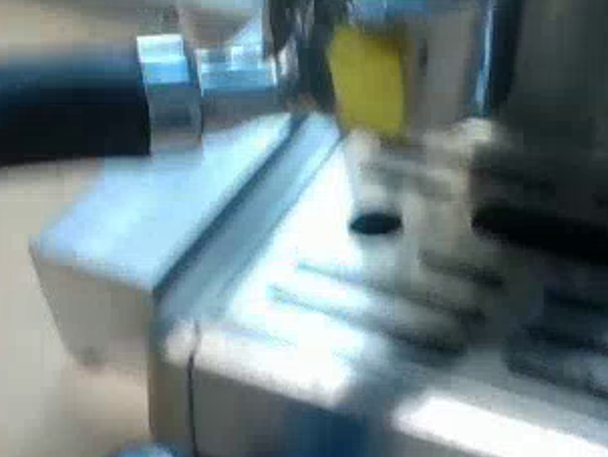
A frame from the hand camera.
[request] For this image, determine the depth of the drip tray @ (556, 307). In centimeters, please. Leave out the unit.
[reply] 36.0
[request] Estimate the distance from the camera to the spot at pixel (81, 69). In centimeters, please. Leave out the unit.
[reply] 26.1
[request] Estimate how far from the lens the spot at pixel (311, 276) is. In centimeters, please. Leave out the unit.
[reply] 38.3
